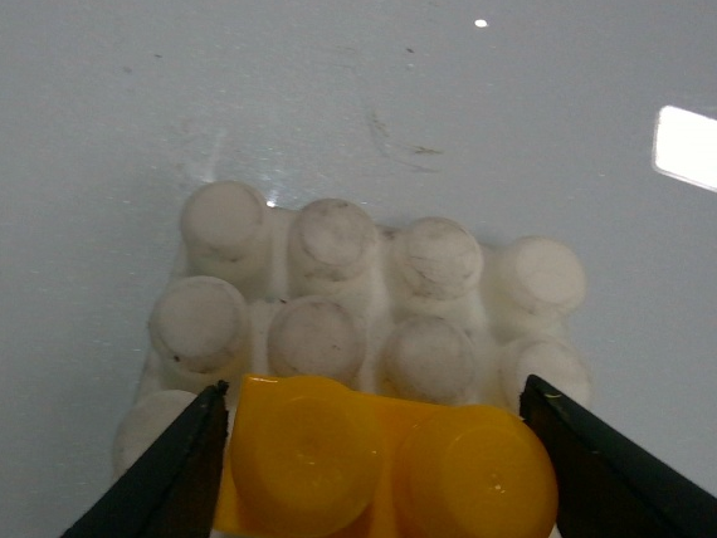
Q: gap between jaw tips and the yellow block at <384, 468>?
A: ~1.9 centimetres.
